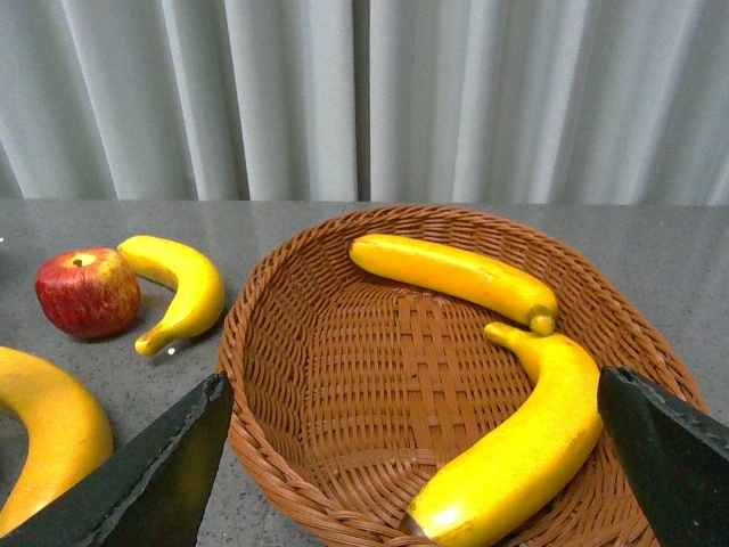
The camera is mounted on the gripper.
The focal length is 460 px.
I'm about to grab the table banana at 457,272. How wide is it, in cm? Just about 3.9 cm.
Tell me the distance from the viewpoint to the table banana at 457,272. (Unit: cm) 37.2 cm, roughly.
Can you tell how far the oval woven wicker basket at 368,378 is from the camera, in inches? Roughly 12.3 in from the viewpoint.
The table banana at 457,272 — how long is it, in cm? I'd guess 17.5 cm.
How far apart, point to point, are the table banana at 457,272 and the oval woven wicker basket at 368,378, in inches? I get 4.7 in.
